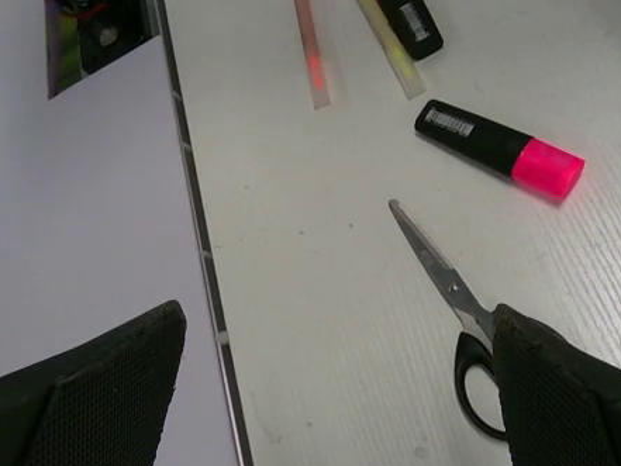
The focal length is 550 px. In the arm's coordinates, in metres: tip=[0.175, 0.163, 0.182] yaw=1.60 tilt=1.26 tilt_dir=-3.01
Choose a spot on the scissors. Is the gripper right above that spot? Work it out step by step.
Scissors: at (476, 338)
Spot straight below the gripper: (449, 391)
Offset right in the image ≈ 0.017 m
Offset up in the image ≈ 0.027 m
Image right, in the arm's axes = (cos(yaw), sin(yaw)) = (cos(1.60), sin(1.60)) = (-0.029, 1.000)
Image up, in the arm's axes = (-sin(yaw), cos(yaw)) = (-1.000, -0.029)
Move = offset right × image right + offset up × image up = 0.017 × (-0.029, 1.000) + 0.027 × (-1.000, -0.029) = (-0.027, 0.016) m
Goal = tip + move = (0.175, 0.163) + (-0.027, 0.016) = (0.148, 0.179) m
Length of the move = √((-0.027)² + 0.016²) = 0.031 m
Lined up (within 0.02 m)? 0.031 ≥ 0.02, so no
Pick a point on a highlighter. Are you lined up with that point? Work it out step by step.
Highlighter: at (402, 2)
Spot straight below the gripper: (449, 391)
Offset right in the image ≈ -0.015 m
Offset up in the image ≈ 0.261 m
Image right, in the arm's axes = (cos(yaw), sin(yaw)) = (cos(1.60), sin(1.60)) = (-0.029, 1.000)
Image up, in the arm's axes = (-sin(yaw), cos(yaw)) = (-1.000, -0.029)
Move = offset right × image right + offset up × image up = -0.015 × (-0.029, 1.000) + 0.261 × (-1.000, -0.029) = (-0.261, -0.023) m
Goal = tip + move = (0.175, 0.163) + (-0.261, -0.023) = (-0.086, 0.140) m
Length of the move = √((-0.261)² + (-0.023)²) = 0.262 m
Lined up (within 0.02 m)? 0.262 ≥ 0.02, so no
